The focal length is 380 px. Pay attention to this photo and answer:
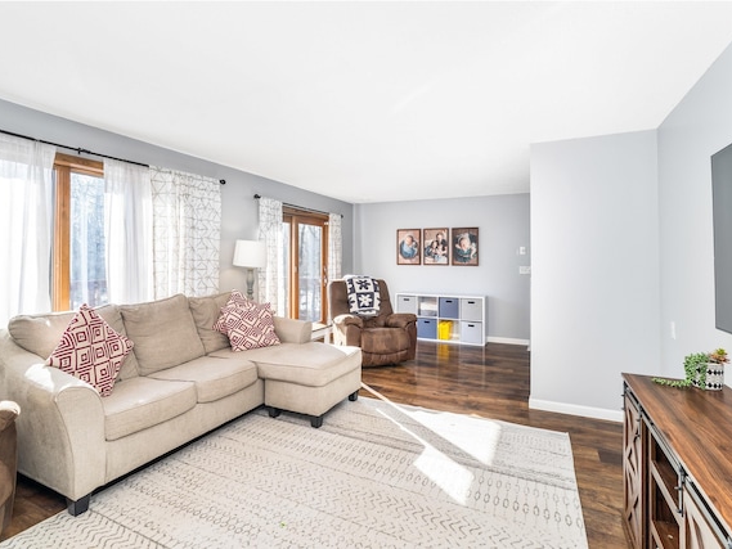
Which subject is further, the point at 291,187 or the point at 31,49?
the point at 291,187

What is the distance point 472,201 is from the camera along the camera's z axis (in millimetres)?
6290

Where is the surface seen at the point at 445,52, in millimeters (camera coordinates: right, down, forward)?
(392, -1102, 1896)

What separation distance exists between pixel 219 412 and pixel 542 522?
2.09 metres

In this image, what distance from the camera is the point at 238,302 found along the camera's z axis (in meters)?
3.52

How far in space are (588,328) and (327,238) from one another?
4.12 m

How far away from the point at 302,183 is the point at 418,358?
112 inches

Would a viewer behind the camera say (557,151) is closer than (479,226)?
Yes

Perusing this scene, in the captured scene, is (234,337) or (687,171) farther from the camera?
(234,337)

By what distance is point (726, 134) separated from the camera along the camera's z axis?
73.5 inches

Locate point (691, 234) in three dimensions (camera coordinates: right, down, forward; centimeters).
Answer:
(194, -24, 233)

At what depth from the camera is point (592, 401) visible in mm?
3220

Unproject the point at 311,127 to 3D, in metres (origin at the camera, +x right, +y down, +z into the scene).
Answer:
(-0.43, -1.15, 2.98)

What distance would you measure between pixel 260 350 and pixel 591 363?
280 cm

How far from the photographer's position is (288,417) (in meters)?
3.13

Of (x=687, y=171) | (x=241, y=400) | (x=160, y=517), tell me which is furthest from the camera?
(x=241, y=400)

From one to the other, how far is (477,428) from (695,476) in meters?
1.96

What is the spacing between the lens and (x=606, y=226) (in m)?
3.14

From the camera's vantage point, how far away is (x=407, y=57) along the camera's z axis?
76.3 inches

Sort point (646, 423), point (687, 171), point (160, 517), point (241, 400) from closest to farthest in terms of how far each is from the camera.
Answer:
1. point (646, 423)
2. point (160, 517)
3. point (687, 171)
4. point (241, 400)

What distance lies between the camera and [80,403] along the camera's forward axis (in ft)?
6.15

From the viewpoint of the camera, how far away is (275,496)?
205 cm

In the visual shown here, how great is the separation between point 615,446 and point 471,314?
343 centimetres
